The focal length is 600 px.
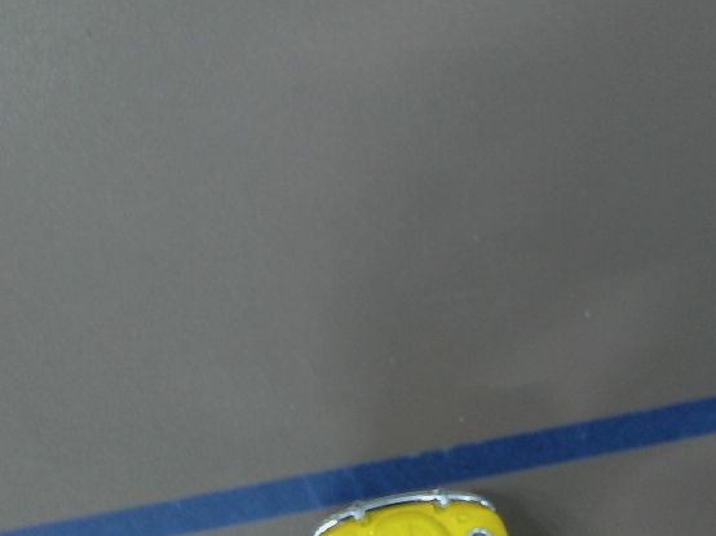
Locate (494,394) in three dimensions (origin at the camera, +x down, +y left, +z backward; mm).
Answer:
(34, -37, -160)

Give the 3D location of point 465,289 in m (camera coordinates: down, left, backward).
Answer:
(0.006, -0.029, -0.159)

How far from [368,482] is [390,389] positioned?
0.086 feet

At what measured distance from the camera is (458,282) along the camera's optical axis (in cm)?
15.9

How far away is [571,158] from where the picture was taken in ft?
0.515

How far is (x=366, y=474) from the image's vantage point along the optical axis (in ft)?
0.529

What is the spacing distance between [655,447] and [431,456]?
0.201 feet

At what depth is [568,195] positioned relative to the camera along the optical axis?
0.516ft

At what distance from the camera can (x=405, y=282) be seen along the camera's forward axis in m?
0.159

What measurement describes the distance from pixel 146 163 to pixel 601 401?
13.6 centimetres

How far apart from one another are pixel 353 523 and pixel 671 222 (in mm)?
112

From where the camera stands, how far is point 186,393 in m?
0.161

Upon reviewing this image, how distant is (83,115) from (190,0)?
4.1 cm

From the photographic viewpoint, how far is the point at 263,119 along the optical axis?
15.8cm

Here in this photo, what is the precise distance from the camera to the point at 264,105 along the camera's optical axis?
158 mm

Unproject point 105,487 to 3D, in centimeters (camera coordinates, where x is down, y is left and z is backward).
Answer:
(6.0, 6.8, -16.3)

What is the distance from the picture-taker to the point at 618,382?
0.159 metres

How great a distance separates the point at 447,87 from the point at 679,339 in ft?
0.299
